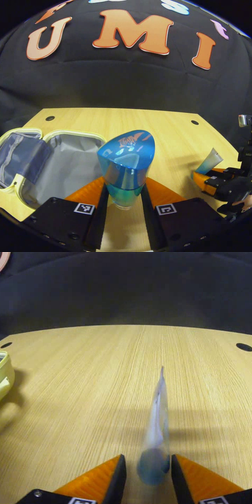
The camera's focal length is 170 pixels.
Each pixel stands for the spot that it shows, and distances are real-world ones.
straight-line distance pixel (249, 301) to pixel (192, 268)	0.221 m
pixel (93, 283) camera distance	0.453 m
camera depth of pixel (141, 287)	0.443 m
pixel (61, 319) range from camera	0.569 m
